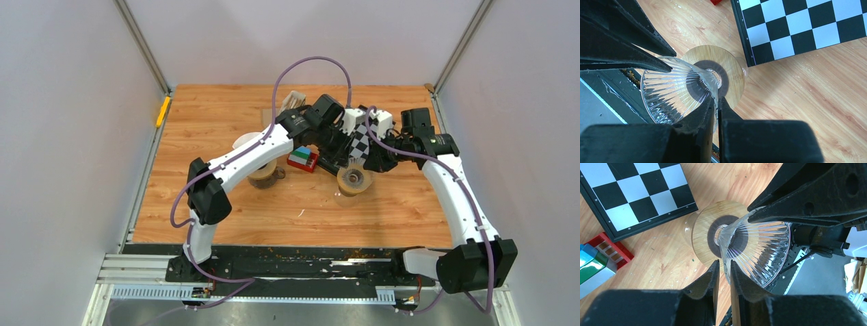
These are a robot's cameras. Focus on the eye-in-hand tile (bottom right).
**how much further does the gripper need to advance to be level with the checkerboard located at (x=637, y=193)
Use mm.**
142

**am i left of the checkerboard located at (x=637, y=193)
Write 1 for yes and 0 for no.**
0

